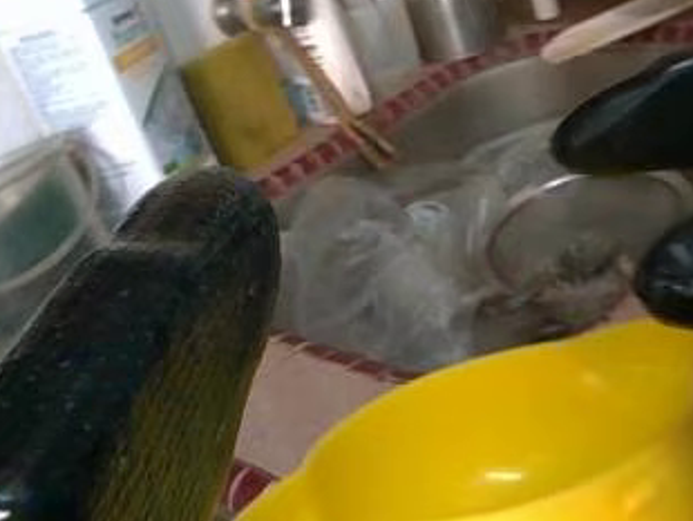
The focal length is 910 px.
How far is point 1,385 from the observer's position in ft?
0.219

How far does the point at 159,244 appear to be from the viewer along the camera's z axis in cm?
8.3

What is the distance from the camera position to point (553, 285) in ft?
2.237

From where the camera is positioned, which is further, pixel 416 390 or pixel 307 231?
pixel 307 231

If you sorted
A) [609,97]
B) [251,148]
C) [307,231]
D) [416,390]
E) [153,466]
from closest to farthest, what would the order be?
[153,466] → [609,97] → [416,390] → [307,231] → [251,148]

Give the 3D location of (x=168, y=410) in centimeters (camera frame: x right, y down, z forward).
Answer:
(-1.3, 1.1, 7.3)

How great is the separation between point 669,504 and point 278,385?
0.256 m

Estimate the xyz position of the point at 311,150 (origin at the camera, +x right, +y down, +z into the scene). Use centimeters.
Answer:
(-2.6, -8.5, 70.2)

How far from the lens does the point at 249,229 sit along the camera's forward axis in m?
0.094

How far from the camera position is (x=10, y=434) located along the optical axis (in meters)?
0.063

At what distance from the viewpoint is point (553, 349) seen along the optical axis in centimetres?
26.9

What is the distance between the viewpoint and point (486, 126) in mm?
772

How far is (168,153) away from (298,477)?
0.385 m

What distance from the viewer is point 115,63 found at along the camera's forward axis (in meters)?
0.562

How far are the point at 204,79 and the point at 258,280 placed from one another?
60.4 centimetres

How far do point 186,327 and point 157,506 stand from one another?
0.044ft

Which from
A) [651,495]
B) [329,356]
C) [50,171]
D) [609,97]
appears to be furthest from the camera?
[50,171]

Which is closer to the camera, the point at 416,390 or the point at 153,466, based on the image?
the point at 153,466

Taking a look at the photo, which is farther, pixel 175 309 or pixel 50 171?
pixel 50 171

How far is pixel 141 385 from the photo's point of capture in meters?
0.068

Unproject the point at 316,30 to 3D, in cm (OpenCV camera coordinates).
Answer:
(-2.3, -17.8, 69.3)

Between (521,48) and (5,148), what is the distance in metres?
0.421
